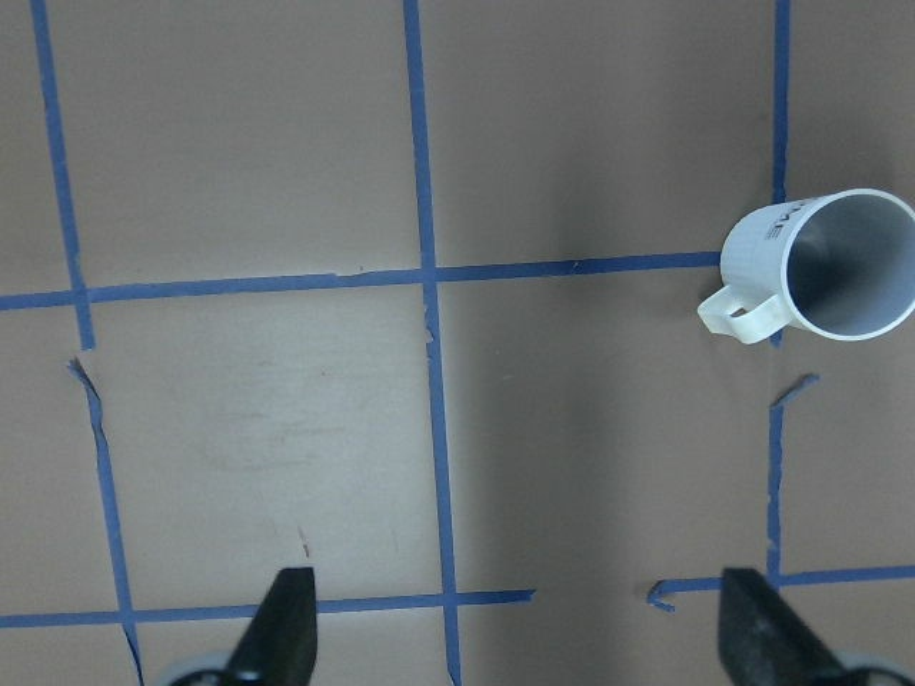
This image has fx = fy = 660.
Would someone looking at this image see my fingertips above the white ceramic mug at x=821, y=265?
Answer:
No.
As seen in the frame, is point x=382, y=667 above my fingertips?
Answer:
No.
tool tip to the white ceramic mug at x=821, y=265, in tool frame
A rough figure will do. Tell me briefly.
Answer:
Go 230 millimetres to the right, 79 millimetres up and 303 millimetres forward.
